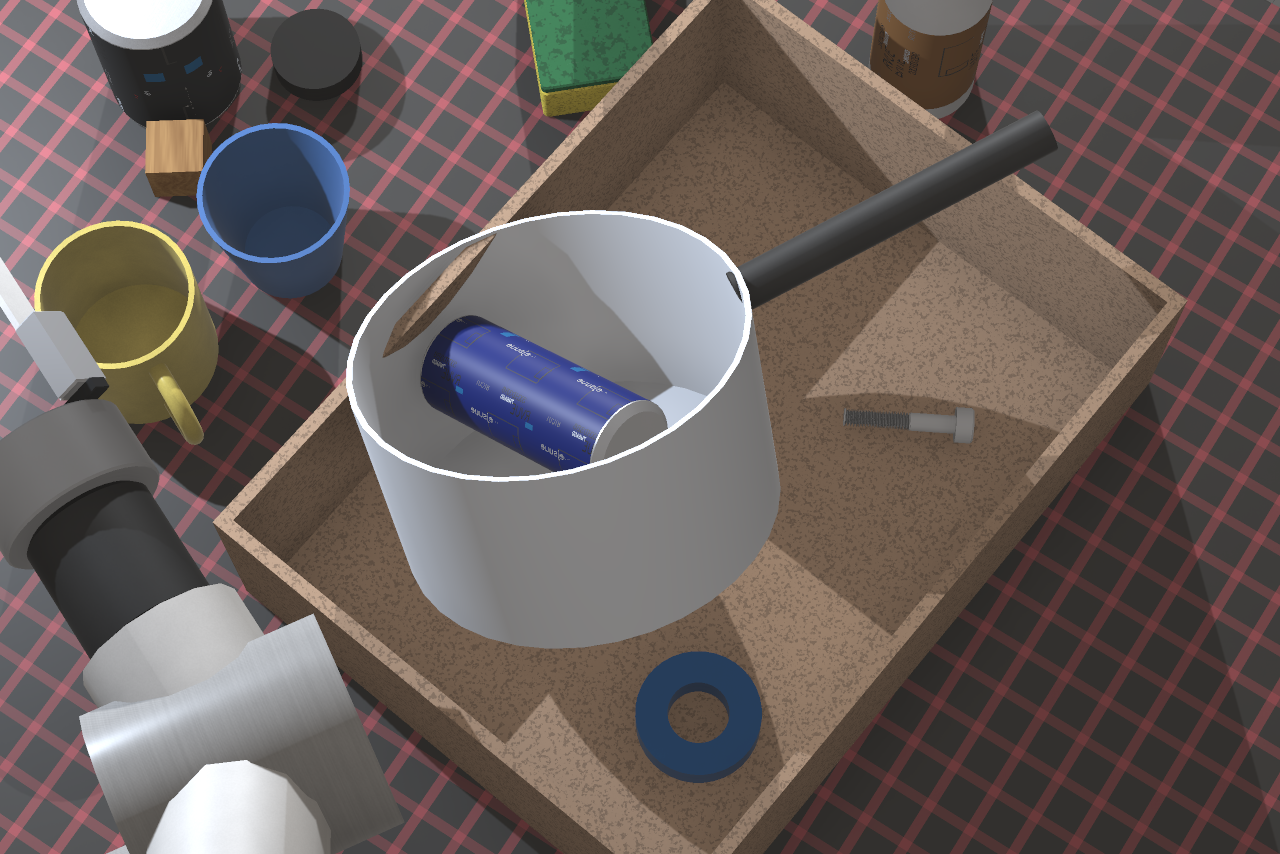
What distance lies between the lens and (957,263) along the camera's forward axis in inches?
61.20

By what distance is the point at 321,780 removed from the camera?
1146mm

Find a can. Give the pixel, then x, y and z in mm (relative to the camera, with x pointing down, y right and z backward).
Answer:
(165, 56), at (-197, -252, -1499)

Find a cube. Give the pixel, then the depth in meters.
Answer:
(176, 156), 1.548 meters

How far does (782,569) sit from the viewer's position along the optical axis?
1.50m

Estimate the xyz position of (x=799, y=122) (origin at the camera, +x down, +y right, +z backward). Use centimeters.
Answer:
(-16.9, 8.9, -156.3)

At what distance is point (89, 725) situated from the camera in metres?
1.16

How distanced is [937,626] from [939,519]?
0.09 metres

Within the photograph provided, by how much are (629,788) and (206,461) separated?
11.47 inches

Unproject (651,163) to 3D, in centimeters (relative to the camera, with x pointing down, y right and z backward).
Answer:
(-14.7, 0.6, -157.6)

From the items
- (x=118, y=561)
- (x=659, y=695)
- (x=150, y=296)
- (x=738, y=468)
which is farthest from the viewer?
(x=150, y=296)

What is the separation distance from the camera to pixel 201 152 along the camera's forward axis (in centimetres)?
154.9

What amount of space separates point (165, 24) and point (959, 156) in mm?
430

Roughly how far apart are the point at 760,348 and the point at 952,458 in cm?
12.1

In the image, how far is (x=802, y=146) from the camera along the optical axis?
1579mm

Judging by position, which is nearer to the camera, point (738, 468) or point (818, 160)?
point (738, 468)

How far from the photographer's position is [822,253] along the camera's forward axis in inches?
53.94

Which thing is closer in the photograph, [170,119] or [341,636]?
[341,636]

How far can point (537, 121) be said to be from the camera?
5.212 feet
